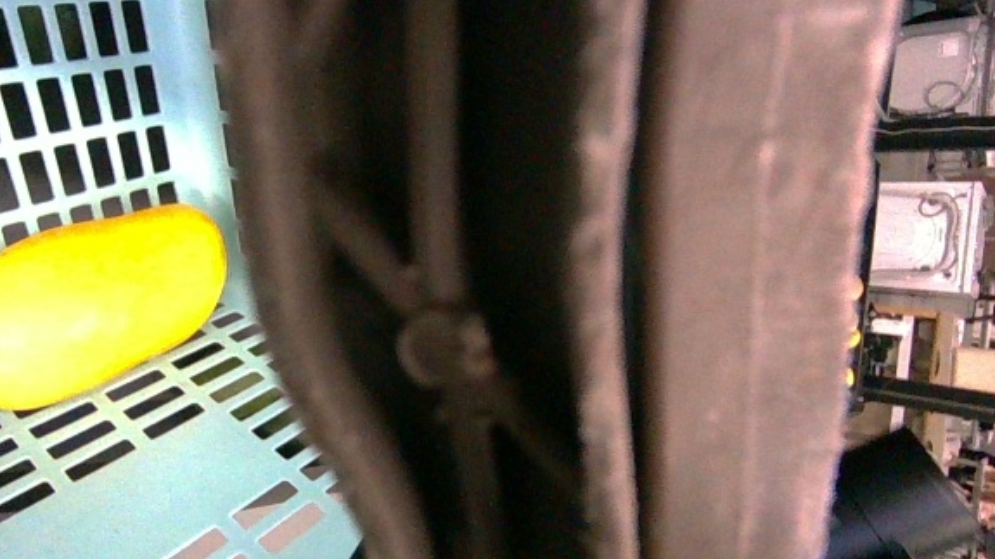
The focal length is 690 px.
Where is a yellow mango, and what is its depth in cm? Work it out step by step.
Pixel: (82, 305)
Endpoints: (52, 228), (115, 378)
Span in pixels = √((115 − 52)² + (378 − 228)²) = 163 px
Physical span ≈ 6.4 cm
Distance = focal length × physical span / span in pixels = 690 × 6.4 / 163 = 27.1 cm
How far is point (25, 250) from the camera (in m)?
0.259
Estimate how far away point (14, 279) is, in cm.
25.0
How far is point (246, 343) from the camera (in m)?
0.313
